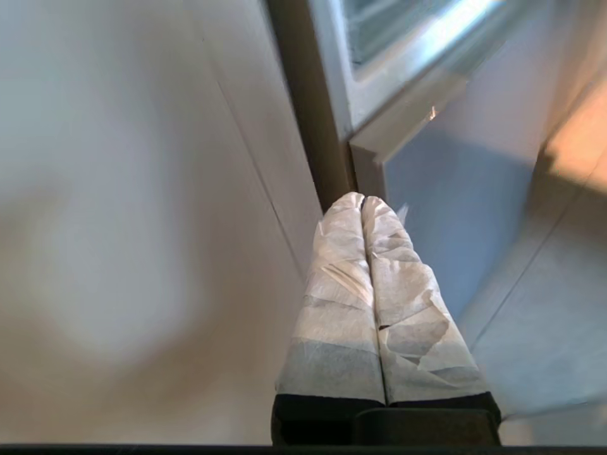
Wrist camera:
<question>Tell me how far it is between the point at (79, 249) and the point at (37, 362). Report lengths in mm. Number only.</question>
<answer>101</answer>
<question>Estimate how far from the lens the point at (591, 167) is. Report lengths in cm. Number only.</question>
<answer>135.4</answer>
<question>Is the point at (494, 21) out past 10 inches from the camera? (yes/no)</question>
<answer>yes</answer>
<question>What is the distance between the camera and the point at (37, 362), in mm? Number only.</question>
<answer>341</answer>
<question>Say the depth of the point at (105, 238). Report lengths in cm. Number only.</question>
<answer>33.7</answer>
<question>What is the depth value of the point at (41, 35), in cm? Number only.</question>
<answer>25.2</answer>
